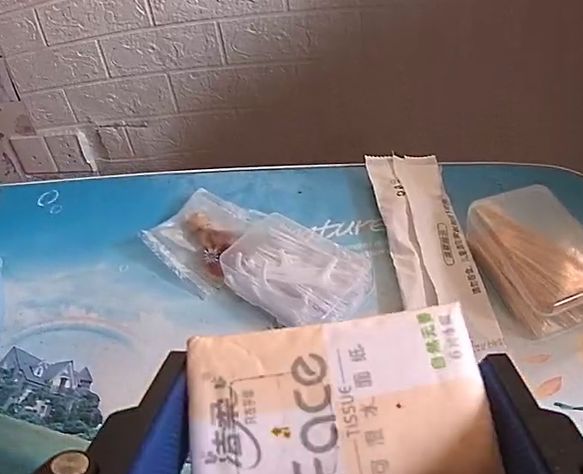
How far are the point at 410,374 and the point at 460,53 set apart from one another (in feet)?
2.187

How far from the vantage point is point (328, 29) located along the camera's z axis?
679mm

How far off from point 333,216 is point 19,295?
23.2 centimetres

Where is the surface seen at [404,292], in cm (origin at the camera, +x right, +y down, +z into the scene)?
(6.3, 3.1, 28.7)

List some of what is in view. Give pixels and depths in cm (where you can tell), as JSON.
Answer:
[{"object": "clear floss box", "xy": [298, 278]}, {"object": "toothpick box", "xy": [543, 265], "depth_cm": 26.2}, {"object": "small snack bag", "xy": [200, 235], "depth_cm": 34.2}]

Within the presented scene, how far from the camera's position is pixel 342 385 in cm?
10.3

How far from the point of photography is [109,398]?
0.272m

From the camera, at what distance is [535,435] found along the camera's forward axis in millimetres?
81

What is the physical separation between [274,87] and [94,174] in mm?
402

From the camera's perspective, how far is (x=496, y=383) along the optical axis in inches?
3.91

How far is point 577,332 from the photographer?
26.2 cm

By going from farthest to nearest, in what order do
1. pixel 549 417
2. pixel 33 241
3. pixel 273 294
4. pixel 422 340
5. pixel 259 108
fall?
pixel 259 108, pixel 33 241, pixel 273 294, pixel 422 340, pixel 549 417

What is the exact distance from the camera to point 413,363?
4.11 inches

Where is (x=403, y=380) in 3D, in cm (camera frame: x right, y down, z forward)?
(2.2, 2.9, 10.2)

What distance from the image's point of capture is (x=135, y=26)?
0.711 m

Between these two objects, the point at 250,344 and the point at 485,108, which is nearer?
the point at 250,344

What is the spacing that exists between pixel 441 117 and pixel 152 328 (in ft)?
1.931

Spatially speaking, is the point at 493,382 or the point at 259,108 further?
the point at 259,108
